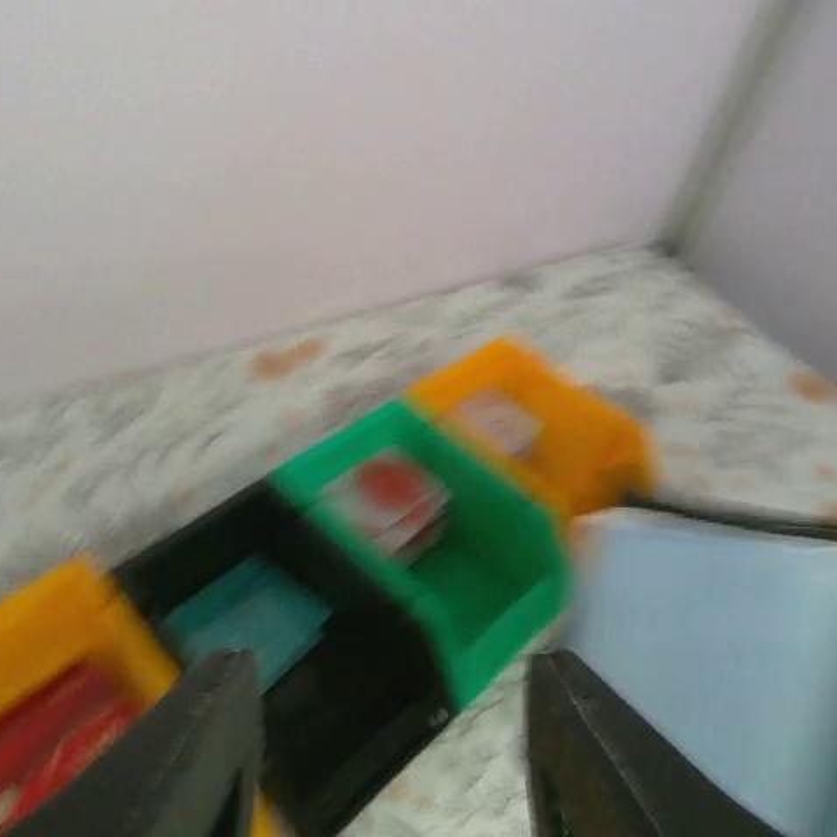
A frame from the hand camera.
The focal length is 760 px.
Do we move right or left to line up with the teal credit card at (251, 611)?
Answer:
Left.
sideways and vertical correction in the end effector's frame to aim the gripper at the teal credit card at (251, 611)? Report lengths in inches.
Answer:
Left 3.5 inches, down 9.5 inches.
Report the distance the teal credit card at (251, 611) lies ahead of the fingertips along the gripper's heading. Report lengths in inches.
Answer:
12.1 inches.
